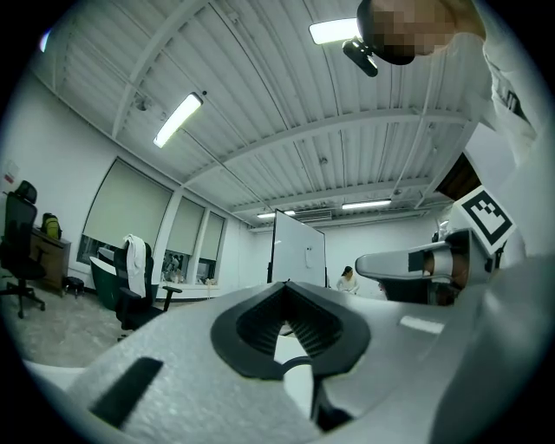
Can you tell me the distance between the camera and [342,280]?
9.416ft

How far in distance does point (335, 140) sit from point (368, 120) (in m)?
0.632

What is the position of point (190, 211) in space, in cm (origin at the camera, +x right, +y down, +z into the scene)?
(-247.3, -24.0, 310.5)

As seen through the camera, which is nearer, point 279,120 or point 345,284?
point 279,120

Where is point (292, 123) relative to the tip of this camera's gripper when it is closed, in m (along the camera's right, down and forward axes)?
(0.142, -1.404, 1.469)

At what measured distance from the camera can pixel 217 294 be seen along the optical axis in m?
3.306

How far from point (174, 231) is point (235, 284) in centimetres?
253.2

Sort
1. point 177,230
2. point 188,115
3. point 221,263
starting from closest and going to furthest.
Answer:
point 188,115, point 177,230, point 221,263

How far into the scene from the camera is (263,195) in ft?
11.204

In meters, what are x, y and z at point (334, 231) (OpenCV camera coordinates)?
(1.710, 0.391, 4.082)

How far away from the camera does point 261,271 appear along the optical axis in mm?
4451

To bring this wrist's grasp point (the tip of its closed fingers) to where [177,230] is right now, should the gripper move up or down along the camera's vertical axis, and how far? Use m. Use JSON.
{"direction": "down", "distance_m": 0.200}

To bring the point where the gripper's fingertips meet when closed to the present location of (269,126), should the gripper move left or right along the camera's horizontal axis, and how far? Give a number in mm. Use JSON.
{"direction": "left", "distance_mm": 189}

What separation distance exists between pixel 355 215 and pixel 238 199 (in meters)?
3.654

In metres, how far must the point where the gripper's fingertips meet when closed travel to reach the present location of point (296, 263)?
1.435

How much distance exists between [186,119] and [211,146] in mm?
795

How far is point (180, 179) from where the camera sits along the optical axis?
2564 millimetres

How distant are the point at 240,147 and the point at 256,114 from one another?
0.669m

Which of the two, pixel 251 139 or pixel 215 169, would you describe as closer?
pixel 251 139

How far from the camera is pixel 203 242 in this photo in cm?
339.4

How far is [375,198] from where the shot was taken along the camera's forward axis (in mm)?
3101

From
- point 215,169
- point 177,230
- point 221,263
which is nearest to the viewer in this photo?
point 215,169

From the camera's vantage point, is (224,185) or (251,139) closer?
(251,139)

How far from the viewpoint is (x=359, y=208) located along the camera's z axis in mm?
3690

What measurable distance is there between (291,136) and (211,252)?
3.695m

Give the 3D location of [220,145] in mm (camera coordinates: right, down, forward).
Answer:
(-1046, -1281, 1935)

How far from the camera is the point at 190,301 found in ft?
8.376
